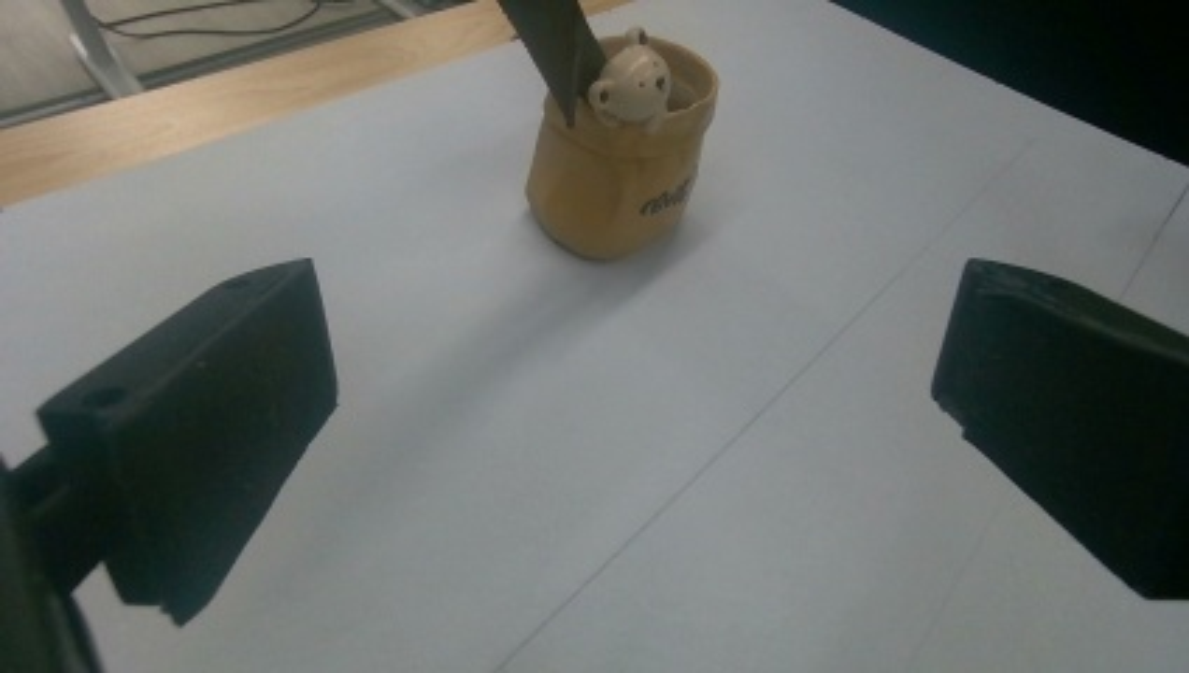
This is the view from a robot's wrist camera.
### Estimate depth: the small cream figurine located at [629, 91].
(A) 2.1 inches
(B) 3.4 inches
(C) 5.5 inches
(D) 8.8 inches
(D)

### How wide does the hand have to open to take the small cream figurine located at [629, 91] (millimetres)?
27 millimetres

